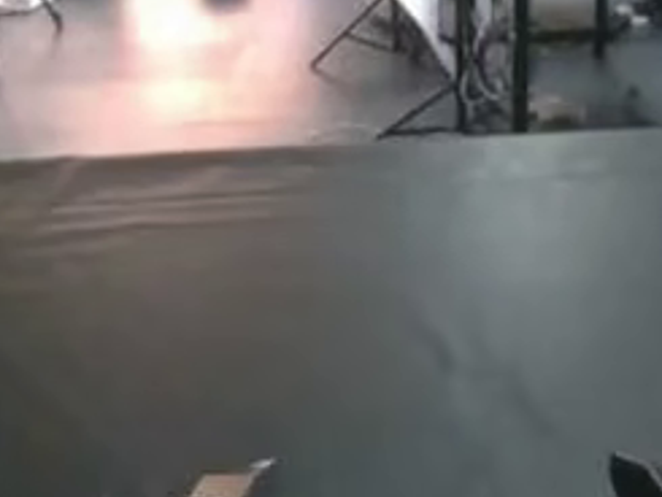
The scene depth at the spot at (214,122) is 3.05 m.
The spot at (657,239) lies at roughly 0.47 m from the camera.
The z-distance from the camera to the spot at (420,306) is 0.43 m.
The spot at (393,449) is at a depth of 0.34 m.
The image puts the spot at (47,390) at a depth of 0.40 m.
